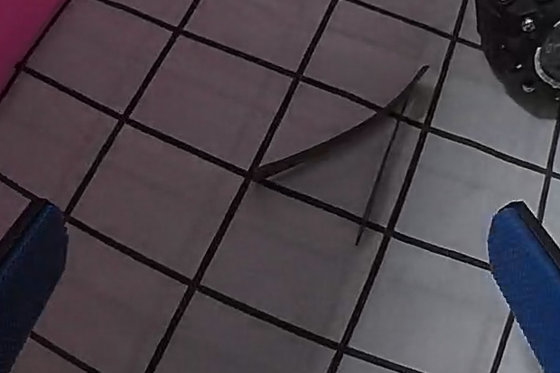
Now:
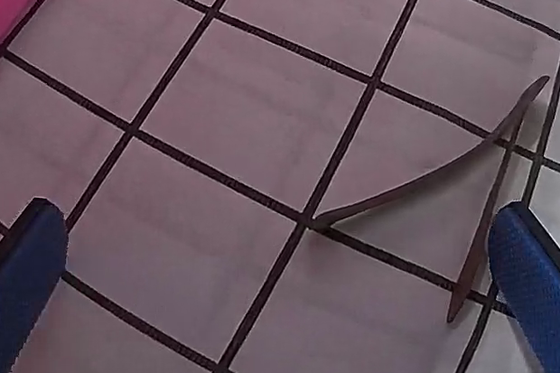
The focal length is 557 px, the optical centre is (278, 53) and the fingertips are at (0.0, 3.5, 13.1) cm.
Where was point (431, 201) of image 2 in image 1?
[341, 159]
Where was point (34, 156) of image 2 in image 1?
[51, 142]
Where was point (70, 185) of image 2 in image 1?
[80, 162]
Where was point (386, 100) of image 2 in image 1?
[308, 88]
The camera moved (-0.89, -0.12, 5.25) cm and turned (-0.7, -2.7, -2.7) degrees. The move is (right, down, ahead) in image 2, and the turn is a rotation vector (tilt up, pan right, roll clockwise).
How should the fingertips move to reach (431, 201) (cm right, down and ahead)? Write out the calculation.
In image 1: (341, 159)
Lens distortion: too large to triangulate
Depth by eye: about 12.4 cm
Right of the camera: about 3.6 cm
Down from the camera: about 3.5 cm
Offset = (right, down, depth) - fingertips = (3.6, 3.5, 12.4) - (0.0, 3.5, 13.1) = (3.6, 0.0, -0.7) cm
If I closed now, would that point be between the fingertips? maybe
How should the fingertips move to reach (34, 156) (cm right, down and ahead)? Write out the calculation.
In image 1: (51, 142)
Lens distortion: significant, but it mostly cancels in the depth
Without the rotation = (51, 142) rotated by (0.7, 2.7, 2.7) degrees = (78, 124)
Disparity in x = 78 - 34 = 44 px
Pixels from centre = 78 - 278 = -200 px
Depth = (focal length * move right - pixels from centre * move ahead) / disparity = (557 * (-0.89) - (-200) * 5.25) / 44 = (-495.73 - (-1050)) / 44 = 554.27 / 44 = 12.6 cm
Right of the camera: about -6.0 cm
Down from the camera: about 2.5 cm
Offset = (right, down, depth) - fingertips = (-6.0, 2.5, 12.6) - (0.0, 3.5, 13.1) = (-6.0, -1.0, -0.5) cm
If I closed now, would that point be between the fingertips? no
